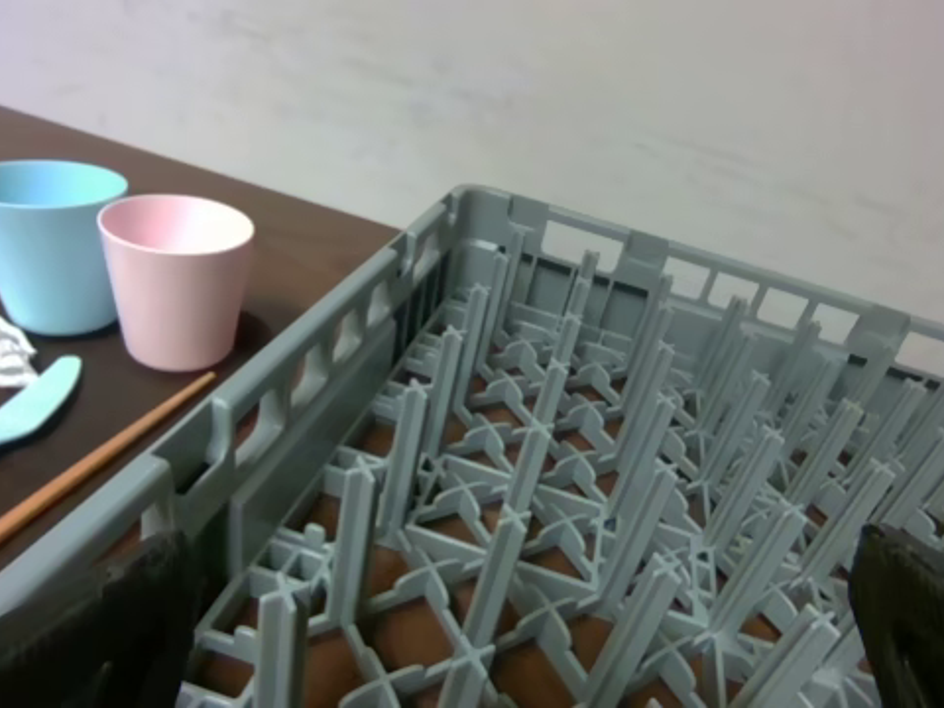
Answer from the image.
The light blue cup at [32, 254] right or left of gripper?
left
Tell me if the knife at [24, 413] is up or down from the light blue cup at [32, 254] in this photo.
down
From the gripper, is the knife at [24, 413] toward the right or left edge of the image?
left
